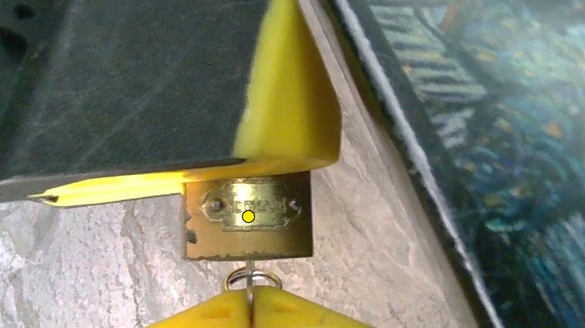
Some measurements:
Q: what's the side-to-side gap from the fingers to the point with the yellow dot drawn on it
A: left by 1 mm
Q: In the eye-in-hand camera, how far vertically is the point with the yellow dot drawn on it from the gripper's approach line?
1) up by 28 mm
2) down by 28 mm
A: 1) up by 28 mm
